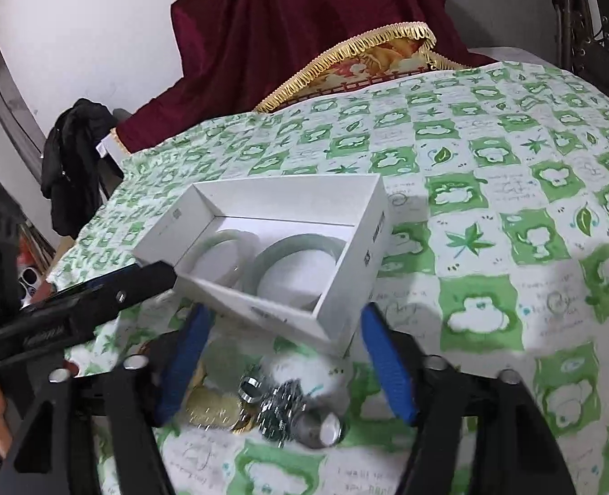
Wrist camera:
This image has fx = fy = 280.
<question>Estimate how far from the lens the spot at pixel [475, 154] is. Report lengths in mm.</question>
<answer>Roughly 194 millimetres.</answer>
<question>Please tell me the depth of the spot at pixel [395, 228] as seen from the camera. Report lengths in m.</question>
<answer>Around 0.181 metres.</answer>
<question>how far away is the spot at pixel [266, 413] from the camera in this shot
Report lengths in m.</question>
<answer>It's 0.115 metres away.</answer>
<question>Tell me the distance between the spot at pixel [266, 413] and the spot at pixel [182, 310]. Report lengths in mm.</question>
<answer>I get 119 millimetres.</answer>
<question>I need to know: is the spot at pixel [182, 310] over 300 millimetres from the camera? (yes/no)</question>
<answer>No.</answer>
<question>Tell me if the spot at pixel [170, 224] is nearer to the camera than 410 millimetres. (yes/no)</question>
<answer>Yes.</answer>
